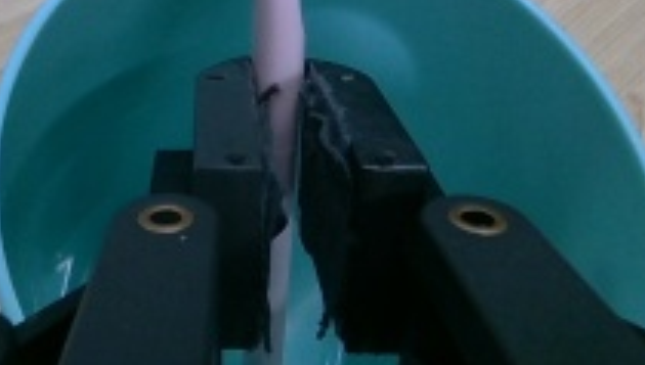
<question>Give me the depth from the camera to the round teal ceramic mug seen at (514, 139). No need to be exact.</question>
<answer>115 millimetres.</answer>
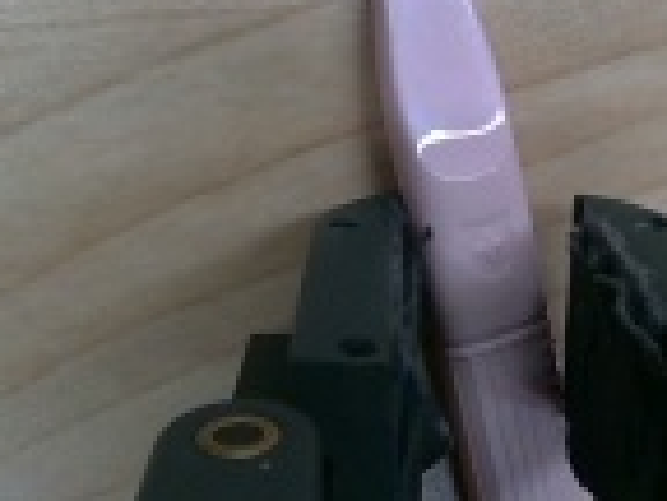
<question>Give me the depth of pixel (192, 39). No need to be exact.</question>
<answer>100 millimetres.</answer>
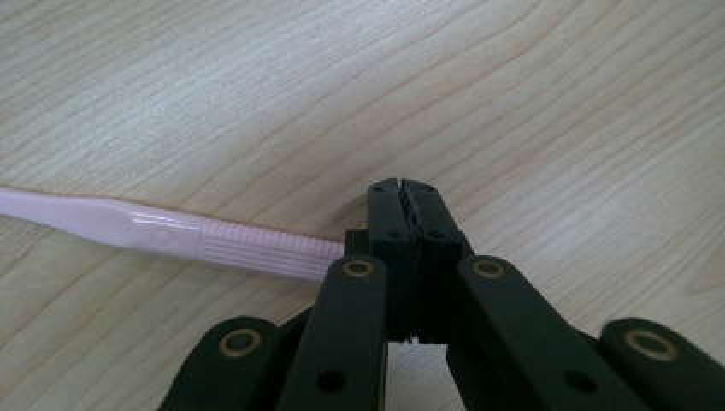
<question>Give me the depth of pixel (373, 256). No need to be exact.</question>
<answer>78 millimetres.</answer>
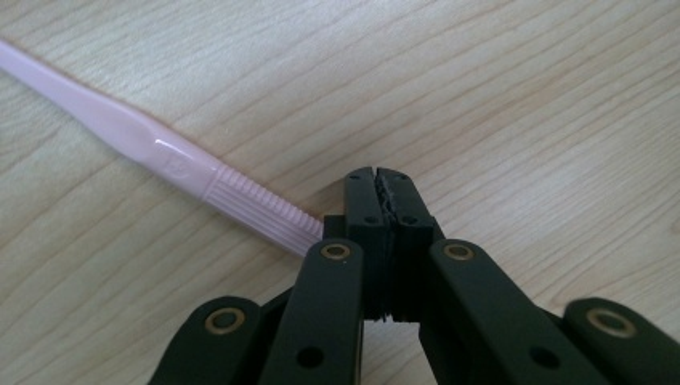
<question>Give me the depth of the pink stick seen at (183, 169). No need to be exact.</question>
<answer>97 millimetres.</answer>
